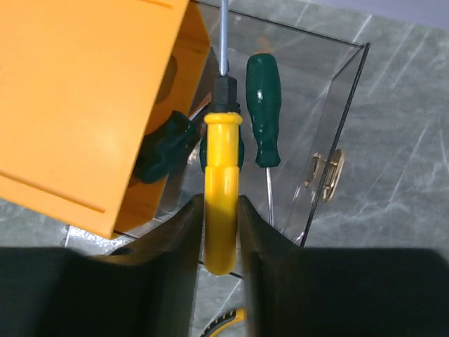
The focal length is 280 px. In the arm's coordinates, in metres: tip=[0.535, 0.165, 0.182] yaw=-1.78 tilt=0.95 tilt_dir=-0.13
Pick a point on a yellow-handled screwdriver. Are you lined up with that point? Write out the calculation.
Yellow-handled screwdriver: pixel (223, 190)
Where the gripper would land if lowered vertically: (220, 201)
Offset right in the image ~ 0.005 m
Offset up in the image ~ 0.006 m
Image right, in the arm's axes = (cos(yaw), sin(yaw)) = (cos(-1.78), sin(-1.78)) = (-0.208, -0.978)
Image up, in the arm's axes = (-sin(yaw), cos(yaw)) = (0.978, -0.208)
Move = offset right * image right + offset up * image up = 0.005 * (-0.208, -0.978) + 0.006 * (0.978, -0.208) = (0.005, -0.006) m
Target = tip + move = (0.535, 0.165) + (0.005, -0.006) = (0.540, 0.159) m
Distance to move = sqrt(0.005**2 + (-0.006)**2) = 0.008 m
Lined up (within 0.02 m)? 0.008 < 0.02, so yes
